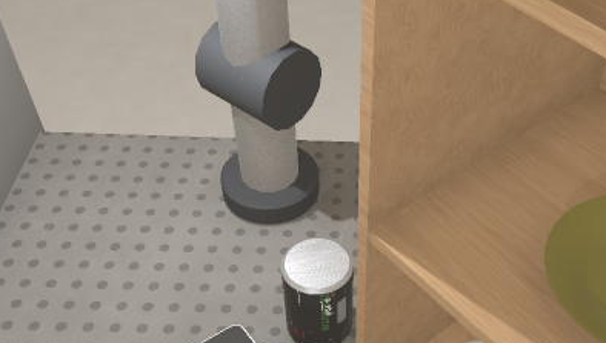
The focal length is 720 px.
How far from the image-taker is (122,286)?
33.71 inches

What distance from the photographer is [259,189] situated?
2.987 feet

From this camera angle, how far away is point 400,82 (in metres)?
0.475

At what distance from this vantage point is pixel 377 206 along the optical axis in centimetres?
54.2

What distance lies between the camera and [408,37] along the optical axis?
17.88 inches

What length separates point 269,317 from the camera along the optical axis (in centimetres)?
81.3

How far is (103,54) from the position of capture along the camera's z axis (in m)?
2.319

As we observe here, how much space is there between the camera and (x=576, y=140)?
620 mm

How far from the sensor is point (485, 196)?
0.574m
